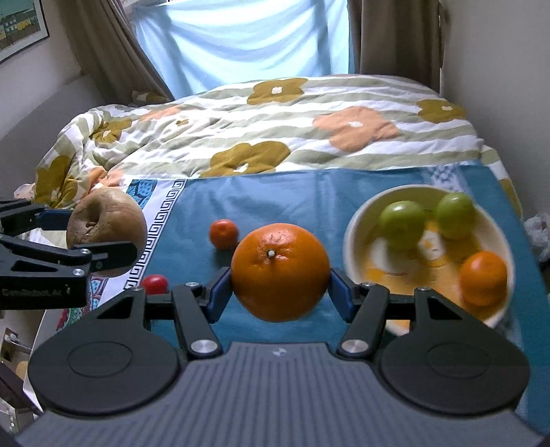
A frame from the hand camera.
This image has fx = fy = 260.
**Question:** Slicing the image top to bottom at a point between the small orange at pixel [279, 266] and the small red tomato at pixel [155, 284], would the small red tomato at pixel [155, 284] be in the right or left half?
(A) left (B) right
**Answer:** A

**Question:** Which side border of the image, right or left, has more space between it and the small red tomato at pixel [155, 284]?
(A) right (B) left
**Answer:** A

